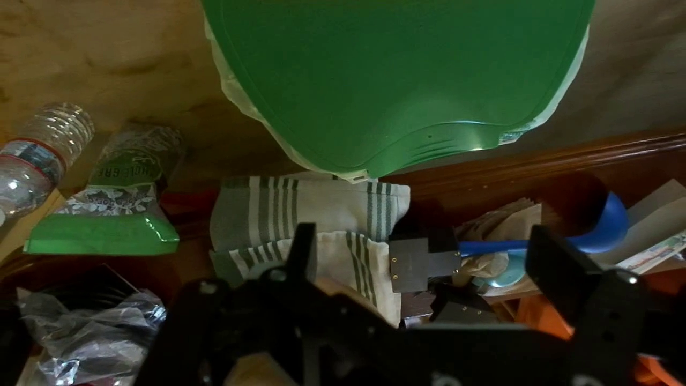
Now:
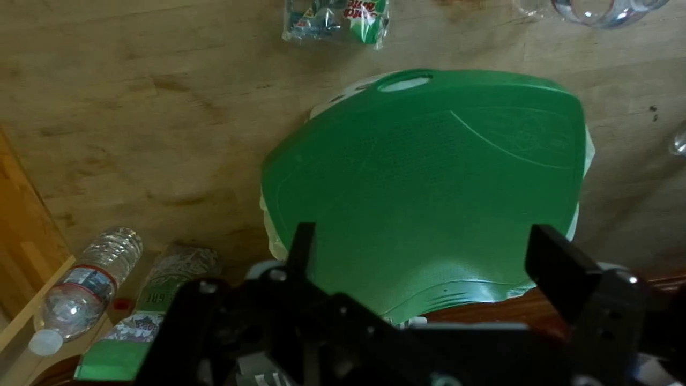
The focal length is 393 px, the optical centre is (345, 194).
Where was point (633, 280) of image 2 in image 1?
on the gripper
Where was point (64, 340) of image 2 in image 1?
[8, 215]
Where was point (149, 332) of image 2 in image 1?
[105, 207]
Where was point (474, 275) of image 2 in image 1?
[463, 115]
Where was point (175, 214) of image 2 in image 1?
[125, 86]
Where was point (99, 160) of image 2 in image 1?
[19, 15]
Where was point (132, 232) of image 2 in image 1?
[78, 109]
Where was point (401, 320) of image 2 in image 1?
[379, 173]
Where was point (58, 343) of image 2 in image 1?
[1, 219]
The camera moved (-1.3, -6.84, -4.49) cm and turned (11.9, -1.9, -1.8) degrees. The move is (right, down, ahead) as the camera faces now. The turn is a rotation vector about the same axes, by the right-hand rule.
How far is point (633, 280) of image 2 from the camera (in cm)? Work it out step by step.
In image 1: it moves with the camera, so can't triangulate
Depth by eye ~ 11.4 cm
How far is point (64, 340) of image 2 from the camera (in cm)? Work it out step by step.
In image 1: (8, 215)
Lens distortion: small
Without the rotation = (8, 215) rotated by (-11.9, 1.9, 1.8) degrees = (19, 287)
Disparity in y = 287 - 340 = -53 px
Pixels from centre = 287 - 194 = 93 px
Depth = (focal length * move down - pixels from centre * move ahead) / disparity = (393 * (-6.84) - 93 * (-4.49)) / (-53) = (-2688.12 - (-417.57)) / (-53) = -2270.55 / (-53) = 42.8 cm
